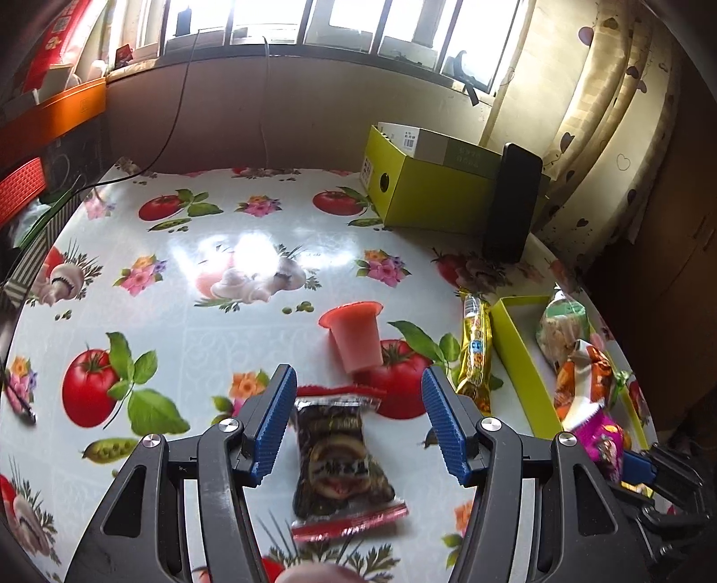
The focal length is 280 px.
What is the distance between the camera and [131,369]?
14.8cm

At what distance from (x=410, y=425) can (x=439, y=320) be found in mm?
105

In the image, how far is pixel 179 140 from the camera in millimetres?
384

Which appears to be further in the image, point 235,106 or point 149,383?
point 235,106

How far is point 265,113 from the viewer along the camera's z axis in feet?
1.336

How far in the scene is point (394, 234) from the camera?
0.327 meters

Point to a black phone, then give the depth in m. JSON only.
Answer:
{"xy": [511, 202], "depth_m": 0.301}

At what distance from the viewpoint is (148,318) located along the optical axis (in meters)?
0.179

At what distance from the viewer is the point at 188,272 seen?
22.1 centimetres

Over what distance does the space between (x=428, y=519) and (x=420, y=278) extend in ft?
0.723

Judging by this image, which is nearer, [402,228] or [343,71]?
[402,228]

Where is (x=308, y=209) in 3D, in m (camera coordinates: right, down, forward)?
(-0.059, -0.115, 0.329)

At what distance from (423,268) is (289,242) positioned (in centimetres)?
14.5

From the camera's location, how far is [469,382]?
0.183 meters

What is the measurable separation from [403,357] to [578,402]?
0.157 metres

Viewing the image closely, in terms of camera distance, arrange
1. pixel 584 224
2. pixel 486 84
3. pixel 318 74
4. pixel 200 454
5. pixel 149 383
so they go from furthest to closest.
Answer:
pixel 584 224 > pixel 486 84 > pixel 318 74 > pixel 149 383 > pixel 200 454

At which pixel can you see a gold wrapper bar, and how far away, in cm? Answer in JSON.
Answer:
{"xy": [475, 350], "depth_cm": 20.1}

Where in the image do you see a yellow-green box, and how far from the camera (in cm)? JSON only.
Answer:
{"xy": [426, 189], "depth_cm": 30.1}

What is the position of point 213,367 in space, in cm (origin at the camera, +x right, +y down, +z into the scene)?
(-10.0, 4.6, 17.0)

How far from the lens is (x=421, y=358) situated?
21.3 centimetres
